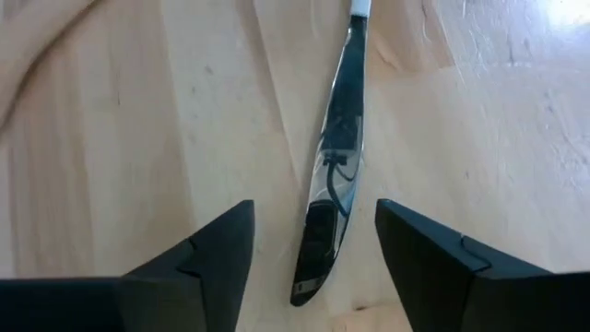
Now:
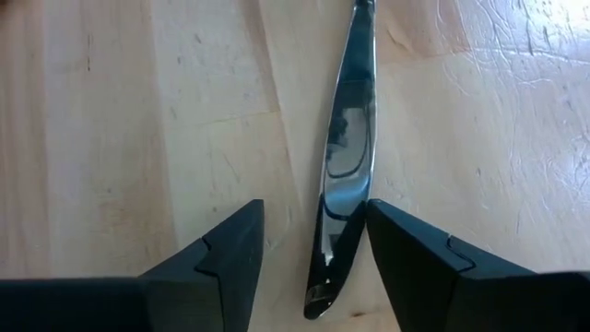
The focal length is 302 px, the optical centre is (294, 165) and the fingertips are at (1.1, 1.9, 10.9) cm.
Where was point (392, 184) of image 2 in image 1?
[386, 189]
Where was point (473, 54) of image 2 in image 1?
[457, 68]
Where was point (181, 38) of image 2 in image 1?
[195, 71]
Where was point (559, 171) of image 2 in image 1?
[543, 171]
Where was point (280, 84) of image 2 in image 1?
[283, 106]
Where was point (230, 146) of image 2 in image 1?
[240, 162]
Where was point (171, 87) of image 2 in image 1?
[187, 113]
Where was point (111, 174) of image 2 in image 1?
[141, 192]
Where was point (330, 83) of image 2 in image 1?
[324, 102]
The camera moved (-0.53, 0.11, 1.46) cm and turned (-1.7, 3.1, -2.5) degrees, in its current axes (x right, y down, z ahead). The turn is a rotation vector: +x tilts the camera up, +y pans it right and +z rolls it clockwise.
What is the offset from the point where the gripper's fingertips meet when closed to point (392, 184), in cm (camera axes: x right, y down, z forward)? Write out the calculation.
In image 1: (386, 189)
Lens distortion: small
Corrected for the turn = (386, 189) rotated by (1.7, -3.1, 2.5) degrees = (367, 183)
Shift in x = 367 - 392 = -25 px
Pixels from centre = 367 - 294 = 73 px
Depth = (focal length × move right - pixels from centre × move ahead) / shift = (302 × (-0.53) - 73 × 1.46) / (-25) = (-160.06 - 106.58) / (-25) = -266.64 / (-25) = 10.7 cm
Right of the camera = (x - centre x) × depth / focal length = (392 - 294) × 10.7 / 302 = 3.5 cm
Down from the camera = (y - centre y) × depth / focal length = (184 - 165) × 10.7 / 302 = 0.7 cm
Offset = (right, down, depth) - fingertips = (3.5, 0.7, 10.7) - (1.1, 1.9, 10.9) = (2.4, -1.2, -0.2) cm
Is that point where the fingertips would close? maybe
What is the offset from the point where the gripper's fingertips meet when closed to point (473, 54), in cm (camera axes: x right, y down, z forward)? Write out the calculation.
In image 1: (457, 68)
Lens distortion: small
Corrected for the turn = (457, 68) rotated by (1.7, -3.1, 2.5) degrees = (442, 68)
Shift in x = 442 - 473 = -31 px
Pixels from centre = 442 - 294 = 148 px
Depth = (focal length × move right - pixels from centre × move ahead) / shift = (302 × (-0.53) - 148 × 1.46) / (-31) = (-160.06 - 216.08) / (-31) = -376.14 / (-31) = 12.1 cm
Right of the camera = (x - centre x) × depth / focal length = (473 - 294) × 12.1 / 302 = 7.2 cm
Down from the camera = (y - centre y) × depth / focal length = (54 - 165) × 12.1 / 302 = -4.4 cm
Offset = (right, down, depth) - fingertips = (7.2, -4.4, 12.1) - (1.1, 1.9, 10.9) = (6.1, -6.3, 1.2) cm
Is that point where the fingertips would close? no
